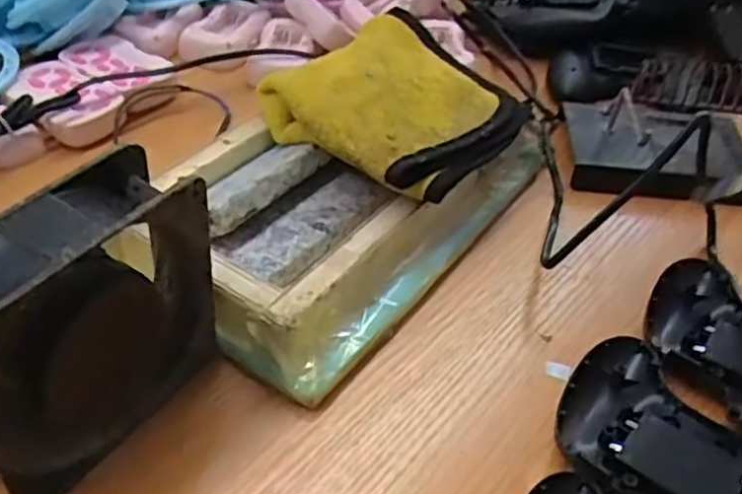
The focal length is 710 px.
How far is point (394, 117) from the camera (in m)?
0.434
